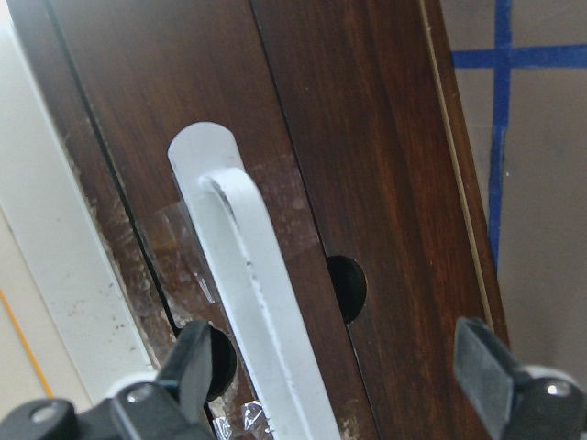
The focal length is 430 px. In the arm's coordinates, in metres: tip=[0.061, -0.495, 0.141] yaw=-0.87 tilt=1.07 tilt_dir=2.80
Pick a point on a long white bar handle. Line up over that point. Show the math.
Long white bar handle: at (227, 210)
Going straight down, the gripper lands at: (565, 199)
Error right in the image ~ -0.045 m
Error up in the image ~ 0.032 m, after correcting for the viewing angle (in raw pixels, the point is below the landing spot)
Image right, in the arm's axes = (cos(yaw), sin(yaw)) = (cos(-0.87), sin(-0.87)) = (0.645, -0.764)
Image up, in the arm's axes = (-sin(yaw), cos(yaw)) = (0.764, 0.645)
Move = error right * image right + error up * image up = -0.045 * (0.645, -0.764) + 0.032 * (0.764, 0.645) = (-0.005, 0.055) m
New position = tip + move = (0.061, -0.495) + (-0.005, 0.055) = (0.056, -0.440) m
Length of the move = sqrt((-0.005)**2 + 0.055**2) = 0.055 m
Lined up already (within 0.02 m)? 0.055 >= 0.02, so no
